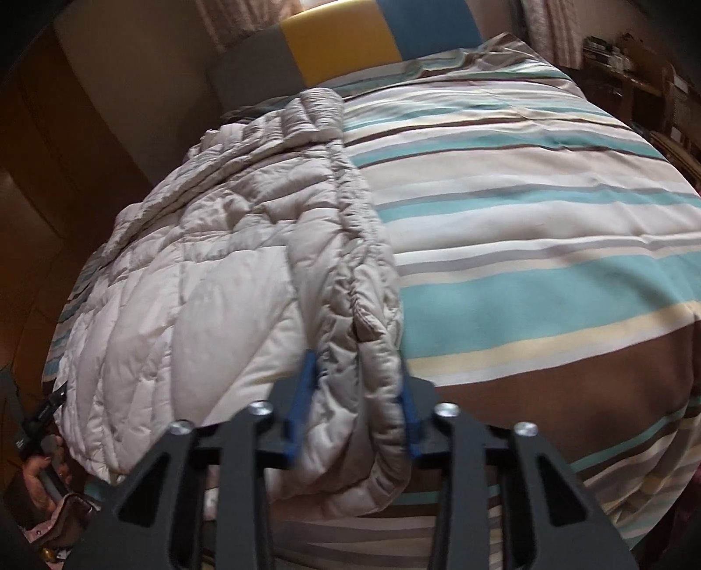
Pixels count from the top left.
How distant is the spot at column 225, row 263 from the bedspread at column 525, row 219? 8.1 in.
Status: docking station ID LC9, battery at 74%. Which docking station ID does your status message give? The docking station ID is LC9.
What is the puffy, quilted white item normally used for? Keeping warm
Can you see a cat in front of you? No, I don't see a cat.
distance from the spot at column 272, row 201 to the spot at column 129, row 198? 70.2 in.
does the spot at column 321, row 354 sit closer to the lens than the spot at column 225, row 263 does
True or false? True.
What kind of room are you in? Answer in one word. Bedroom
